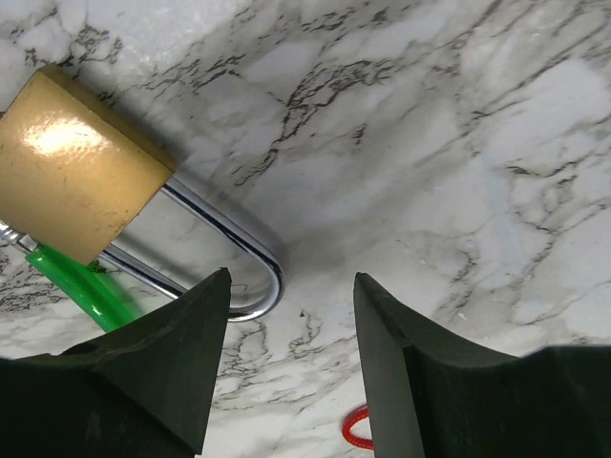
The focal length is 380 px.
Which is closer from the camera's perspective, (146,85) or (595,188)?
(146,85)

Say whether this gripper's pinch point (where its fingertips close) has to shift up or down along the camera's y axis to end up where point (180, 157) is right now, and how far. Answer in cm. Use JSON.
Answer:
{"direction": "up", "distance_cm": 4.5}

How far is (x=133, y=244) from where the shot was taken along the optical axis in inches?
6.02

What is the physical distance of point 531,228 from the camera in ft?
0.517

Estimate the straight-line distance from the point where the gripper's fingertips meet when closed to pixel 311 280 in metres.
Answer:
0.021

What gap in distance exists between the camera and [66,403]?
0.160ft

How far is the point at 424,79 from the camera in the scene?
0.120 meters

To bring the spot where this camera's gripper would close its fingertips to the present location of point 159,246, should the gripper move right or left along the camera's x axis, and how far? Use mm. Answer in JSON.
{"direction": "left", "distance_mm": 55}

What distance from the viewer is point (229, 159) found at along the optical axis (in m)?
0.133

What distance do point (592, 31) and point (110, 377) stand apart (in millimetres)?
155

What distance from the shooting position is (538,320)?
0.193m

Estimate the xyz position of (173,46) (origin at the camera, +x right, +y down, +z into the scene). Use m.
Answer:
(-0.040, -0.056, 0.111)

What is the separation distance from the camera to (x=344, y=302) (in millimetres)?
179

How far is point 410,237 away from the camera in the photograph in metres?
0.157

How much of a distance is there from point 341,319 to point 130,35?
0.143 m

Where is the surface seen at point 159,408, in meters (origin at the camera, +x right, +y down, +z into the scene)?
(-0.029, 0.035, 0.073)

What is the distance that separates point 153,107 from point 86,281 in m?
0.080

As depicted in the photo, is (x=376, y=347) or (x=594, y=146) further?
(x=594, y=146)

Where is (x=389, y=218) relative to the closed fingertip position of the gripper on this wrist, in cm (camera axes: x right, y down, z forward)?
(3.9, -2.5, 0.2)

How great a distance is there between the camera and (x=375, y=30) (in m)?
0.111

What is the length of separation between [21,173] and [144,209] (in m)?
0.039

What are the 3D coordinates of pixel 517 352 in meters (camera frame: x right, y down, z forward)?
(0.119, 0.067, 0.209)

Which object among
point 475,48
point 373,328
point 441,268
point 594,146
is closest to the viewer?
point 373,328

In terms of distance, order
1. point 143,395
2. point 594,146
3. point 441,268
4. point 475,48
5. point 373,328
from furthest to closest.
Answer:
point 441,268 > point 594,146 > point 475,48 > point 373,328 > point 143,395

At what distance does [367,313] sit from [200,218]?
0.077m

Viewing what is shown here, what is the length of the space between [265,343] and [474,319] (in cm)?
10.8

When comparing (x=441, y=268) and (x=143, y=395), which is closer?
(x=143, y=395)
